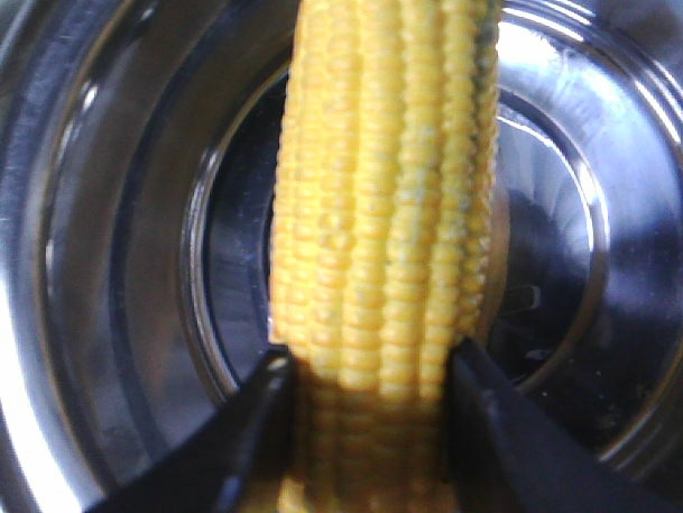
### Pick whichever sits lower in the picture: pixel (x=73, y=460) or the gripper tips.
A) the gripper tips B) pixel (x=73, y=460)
B) pixel (x=73, y=460)

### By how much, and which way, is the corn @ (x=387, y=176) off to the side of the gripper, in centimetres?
0.4cm to the right

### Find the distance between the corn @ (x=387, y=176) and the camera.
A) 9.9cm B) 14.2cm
A) 9.9cm

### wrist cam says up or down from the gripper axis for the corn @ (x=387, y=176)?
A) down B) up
B) up

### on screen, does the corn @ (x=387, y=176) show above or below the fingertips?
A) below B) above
B) above

